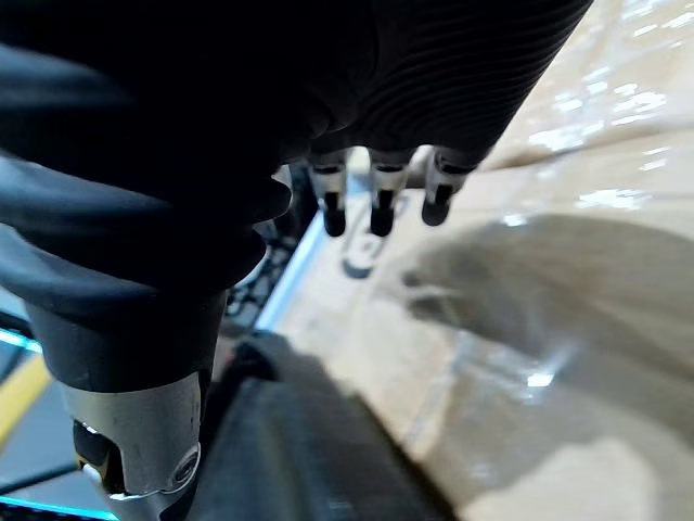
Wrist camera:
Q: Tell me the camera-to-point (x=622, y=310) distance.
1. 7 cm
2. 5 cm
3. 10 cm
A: 3. 10 cm
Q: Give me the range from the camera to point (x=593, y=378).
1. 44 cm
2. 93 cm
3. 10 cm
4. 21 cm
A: 3. 10 cm
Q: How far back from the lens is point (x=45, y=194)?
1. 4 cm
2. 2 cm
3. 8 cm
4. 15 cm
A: 1. 4 cm
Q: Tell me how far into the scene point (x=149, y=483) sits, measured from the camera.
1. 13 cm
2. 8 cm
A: 2. 8 cm
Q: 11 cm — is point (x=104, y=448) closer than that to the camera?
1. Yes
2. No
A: 1. Yes
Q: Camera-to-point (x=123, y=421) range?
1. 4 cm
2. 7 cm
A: 2. 7 cm
